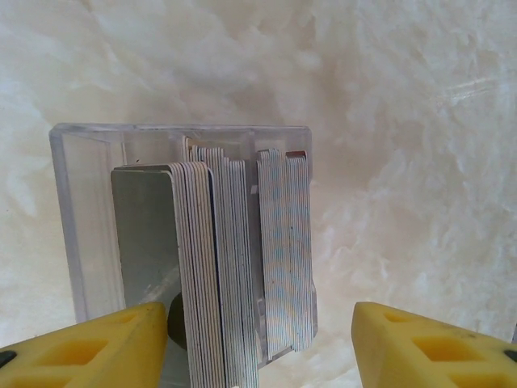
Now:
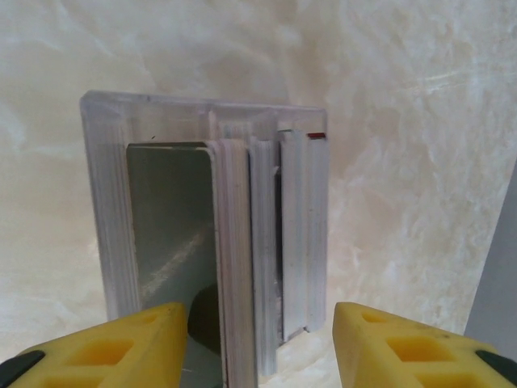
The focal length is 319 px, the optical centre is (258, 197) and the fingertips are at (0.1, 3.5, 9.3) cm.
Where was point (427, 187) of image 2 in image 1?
[457, 197]
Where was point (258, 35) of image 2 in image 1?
[277, 61]
